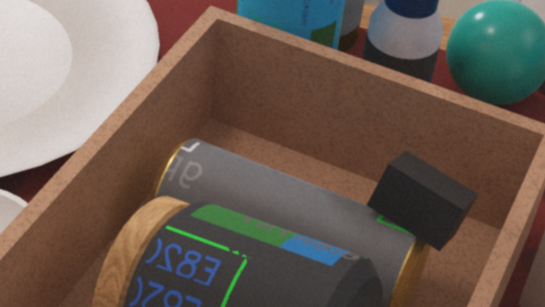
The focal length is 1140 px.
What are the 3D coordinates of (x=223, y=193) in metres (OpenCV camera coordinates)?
(-0.023, 0.019, 0.550)

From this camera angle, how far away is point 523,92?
67.2 cm

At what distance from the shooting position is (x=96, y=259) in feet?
1.895

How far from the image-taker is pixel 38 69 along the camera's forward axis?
26.84 inches

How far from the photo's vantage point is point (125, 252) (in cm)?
48.2

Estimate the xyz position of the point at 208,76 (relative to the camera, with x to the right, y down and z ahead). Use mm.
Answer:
(-36, -43, 635)

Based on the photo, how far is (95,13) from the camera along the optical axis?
716 millimetres

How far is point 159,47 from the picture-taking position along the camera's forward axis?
714 mm

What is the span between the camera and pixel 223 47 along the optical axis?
2.054 feet

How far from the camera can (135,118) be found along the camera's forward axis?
0.559 meters

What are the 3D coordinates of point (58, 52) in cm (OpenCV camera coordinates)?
(-13.1, -6.1, 69.5)

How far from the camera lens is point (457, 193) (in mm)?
534
